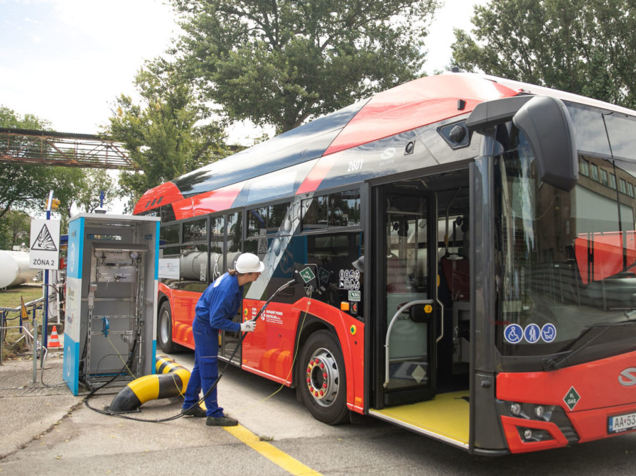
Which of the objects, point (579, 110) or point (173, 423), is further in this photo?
point (173, 423)

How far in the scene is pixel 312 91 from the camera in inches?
899

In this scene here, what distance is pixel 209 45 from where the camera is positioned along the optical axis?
22.5m

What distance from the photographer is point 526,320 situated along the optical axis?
4.05m

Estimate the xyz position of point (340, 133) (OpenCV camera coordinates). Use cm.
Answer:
(27, -122, 662)

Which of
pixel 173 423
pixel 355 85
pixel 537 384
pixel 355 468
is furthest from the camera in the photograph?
pixel 355 85

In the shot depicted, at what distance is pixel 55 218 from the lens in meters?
8.87

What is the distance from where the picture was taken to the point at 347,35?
23555 mm

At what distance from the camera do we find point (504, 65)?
79.9ft

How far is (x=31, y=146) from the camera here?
4356 centimetres

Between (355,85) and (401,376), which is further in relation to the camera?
(355,85)

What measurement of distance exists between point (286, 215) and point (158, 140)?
49.3 feet

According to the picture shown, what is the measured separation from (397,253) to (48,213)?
5.98 metres

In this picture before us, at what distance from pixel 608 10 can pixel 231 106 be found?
1591cm

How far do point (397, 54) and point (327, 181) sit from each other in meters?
19.0

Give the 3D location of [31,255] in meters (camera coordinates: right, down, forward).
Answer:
(-4.13, 0.26, 8.40)

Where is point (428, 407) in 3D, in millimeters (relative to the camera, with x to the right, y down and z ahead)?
(1088, 1674, 5529)

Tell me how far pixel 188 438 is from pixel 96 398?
7.82 feet

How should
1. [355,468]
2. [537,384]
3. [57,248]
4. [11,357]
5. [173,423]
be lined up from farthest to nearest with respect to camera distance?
[11,357] → [57,248] → [173,423] → [355,468] → [537,384]

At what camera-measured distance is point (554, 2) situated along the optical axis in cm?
2344

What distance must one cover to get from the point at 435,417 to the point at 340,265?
1.77m

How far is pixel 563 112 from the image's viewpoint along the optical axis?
3.66 m
